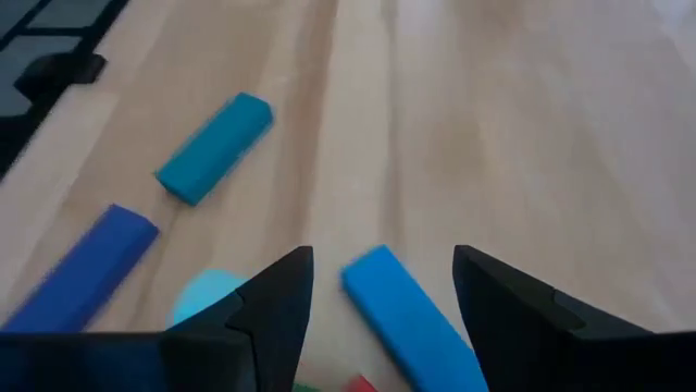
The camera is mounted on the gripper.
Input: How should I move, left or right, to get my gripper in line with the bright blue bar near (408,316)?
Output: Right
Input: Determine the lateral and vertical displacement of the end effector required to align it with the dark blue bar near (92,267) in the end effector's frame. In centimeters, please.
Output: Left 12.6 centimeters, then down 2.9 centimeters
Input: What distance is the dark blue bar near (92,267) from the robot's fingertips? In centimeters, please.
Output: 13.5 centimeters
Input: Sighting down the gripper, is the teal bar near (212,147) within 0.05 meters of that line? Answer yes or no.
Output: No
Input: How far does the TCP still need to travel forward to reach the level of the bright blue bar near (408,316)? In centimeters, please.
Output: 1.8 centimeters
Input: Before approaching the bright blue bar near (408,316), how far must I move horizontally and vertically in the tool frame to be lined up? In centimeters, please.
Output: Right 1.3 centimeters, then down 3.7 centimeters
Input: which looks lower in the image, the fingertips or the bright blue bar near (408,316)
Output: The bright blue bar near (408,316)
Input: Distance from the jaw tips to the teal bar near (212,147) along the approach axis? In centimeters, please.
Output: 9.2 centimeters
